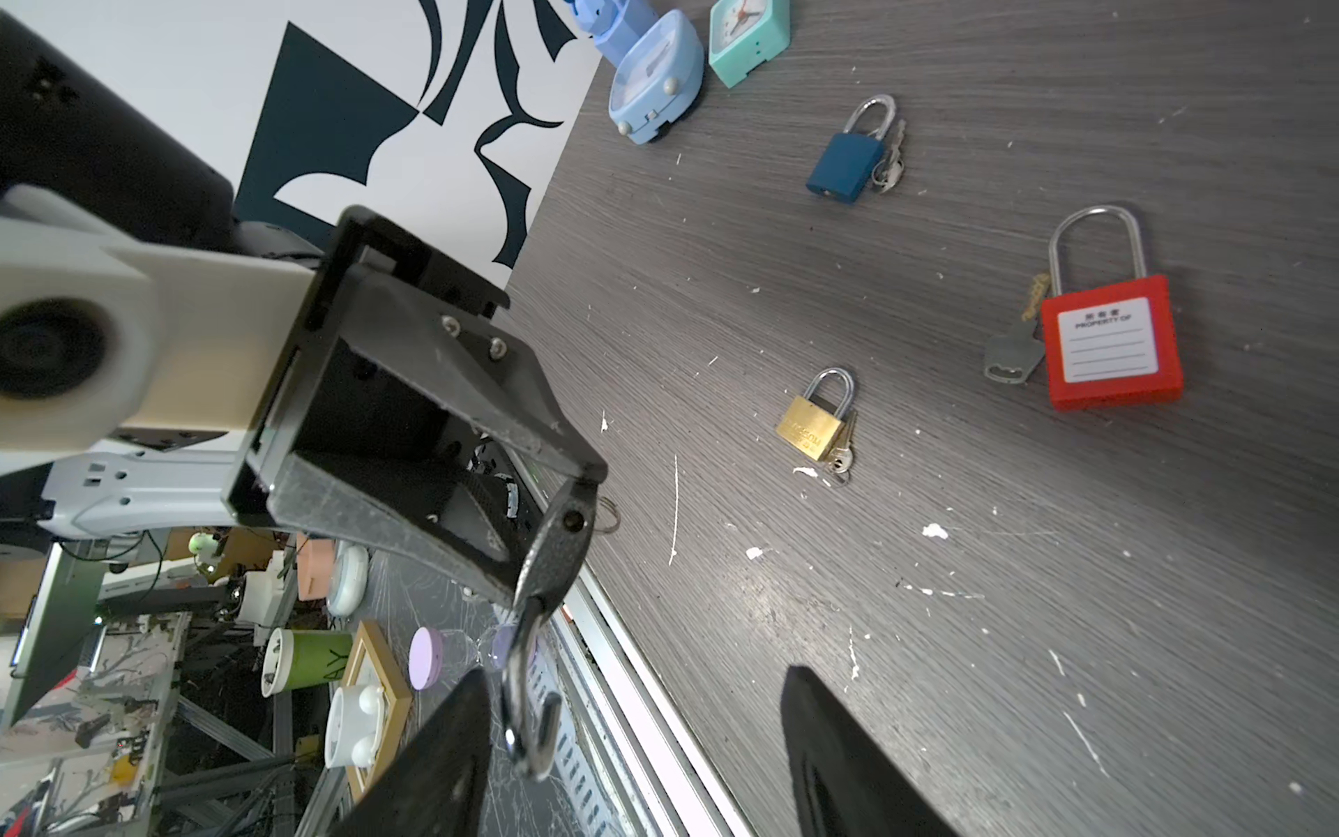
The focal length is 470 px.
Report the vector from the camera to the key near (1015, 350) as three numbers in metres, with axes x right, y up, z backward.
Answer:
[0.183, 0.033, -0.229]
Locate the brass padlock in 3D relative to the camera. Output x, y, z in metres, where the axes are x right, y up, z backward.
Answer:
[0.104, -0.002, -0.287]
